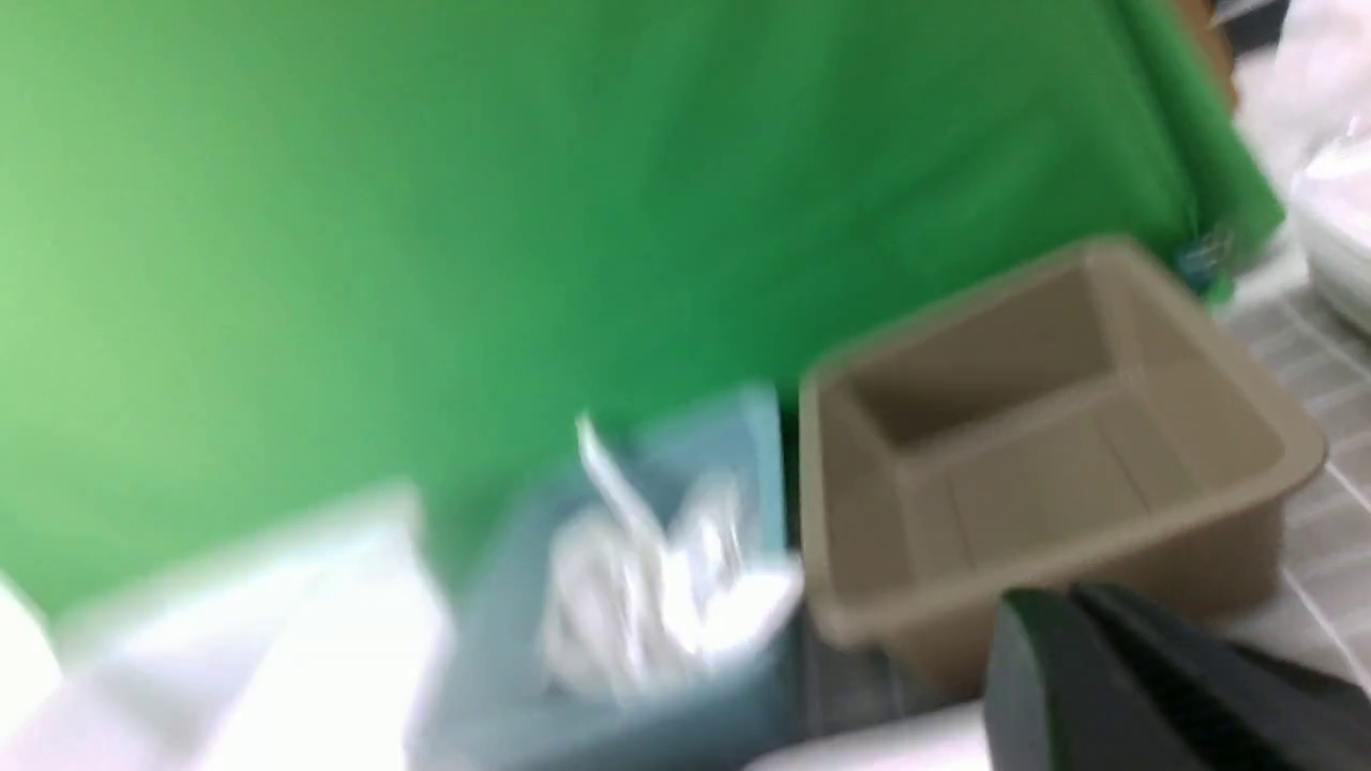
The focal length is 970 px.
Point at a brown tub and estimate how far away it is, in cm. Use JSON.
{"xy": [1029, 353], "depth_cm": 64.5}
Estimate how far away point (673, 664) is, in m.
0.559
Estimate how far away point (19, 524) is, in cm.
81.9
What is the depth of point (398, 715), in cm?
60.7
